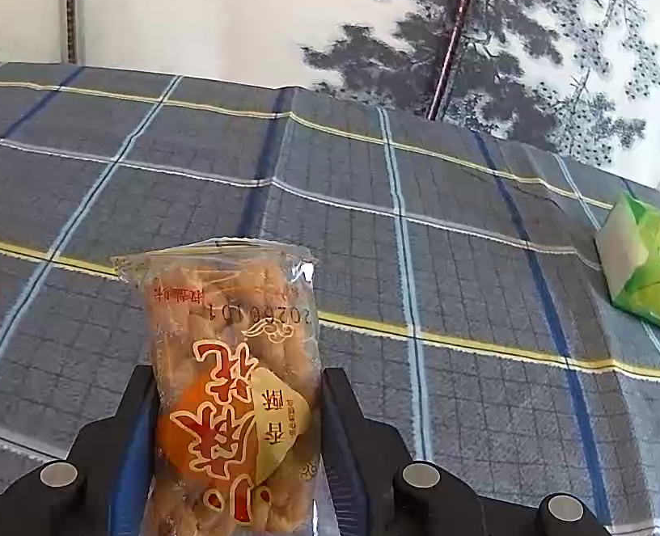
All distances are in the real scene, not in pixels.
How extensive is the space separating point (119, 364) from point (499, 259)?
26.0 centimetres

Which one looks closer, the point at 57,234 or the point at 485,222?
the point at 57,234

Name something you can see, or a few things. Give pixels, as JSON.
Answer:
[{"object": "clear snack packet", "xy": [230, 431]}]

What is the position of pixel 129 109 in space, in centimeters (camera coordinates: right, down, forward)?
(-17.0, -13.8, 38.8)

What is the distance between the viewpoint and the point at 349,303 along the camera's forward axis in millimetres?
278

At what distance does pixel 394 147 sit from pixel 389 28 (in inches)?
8.88

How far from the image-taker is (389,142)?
1.428ft

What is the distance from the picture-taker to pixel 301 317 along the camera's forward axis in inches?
4.95

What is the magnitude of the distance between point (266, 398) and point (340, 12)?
0.55m

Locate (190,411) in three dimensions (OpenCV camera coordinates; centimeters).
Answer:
(-3.0, 3.2, 10.2)

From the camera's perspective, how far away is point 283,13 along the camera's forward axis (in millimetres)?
549

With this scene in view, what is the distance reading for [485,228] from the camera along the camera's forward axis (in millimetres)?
368

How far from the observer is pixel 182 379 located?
10.7 centimetres

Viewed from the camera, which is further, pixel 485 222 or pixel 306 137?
pixel 306 137

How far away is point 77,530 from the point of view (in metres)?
0.06

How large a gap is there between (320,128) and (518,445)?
12.02 inches

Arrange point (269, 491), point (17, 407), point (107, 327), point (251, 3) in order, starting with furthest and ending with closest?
point (251, 3)
point (107, 327)
point (17, 407)
point (269, 491)

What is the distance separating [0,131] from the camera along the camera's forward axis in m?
0.33
